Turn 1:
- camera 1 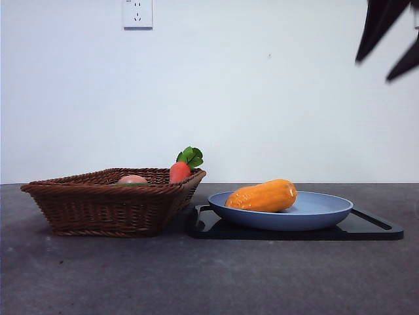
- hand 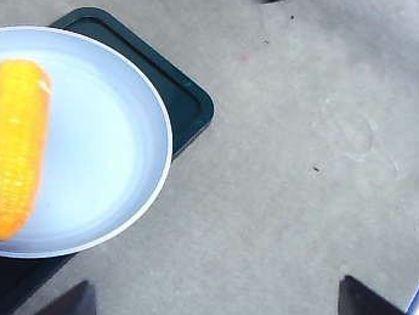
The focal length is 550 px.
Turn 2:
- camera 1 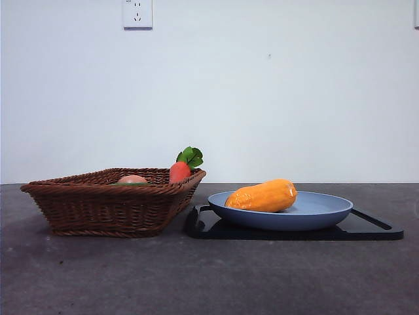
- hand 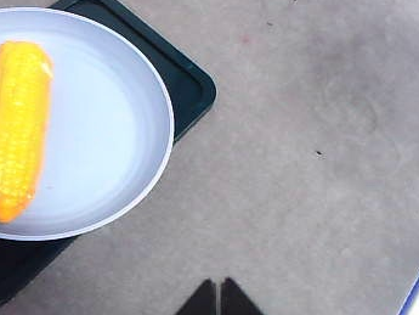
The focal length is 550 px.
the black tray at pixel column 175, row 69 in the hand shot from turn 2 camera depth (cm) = 50.1
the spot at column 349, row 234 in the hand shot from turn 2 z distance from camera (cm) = 46.8
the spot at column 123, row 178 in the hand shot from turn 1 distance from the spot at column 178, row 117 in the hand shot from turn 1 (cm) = 8.1
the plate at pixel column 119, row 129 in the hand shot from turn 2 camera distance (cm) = 45.4
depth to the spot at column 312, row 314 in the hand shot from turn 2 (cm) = 42.4
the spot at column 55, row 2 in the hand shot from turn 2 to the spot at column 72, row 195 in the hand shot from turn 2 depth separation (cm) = 8.8
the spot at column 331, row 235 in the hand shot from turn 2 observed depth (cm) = 46.2
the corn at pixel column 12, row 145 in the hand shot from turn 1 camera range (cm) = 39.0
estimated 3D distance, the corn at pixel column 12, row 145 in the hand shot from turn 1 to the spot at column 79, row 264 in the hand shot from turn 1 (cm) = 9.8
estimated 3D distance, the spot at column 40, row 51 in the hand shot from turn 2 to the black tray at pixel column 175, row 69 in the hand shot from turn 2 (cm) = 12.4
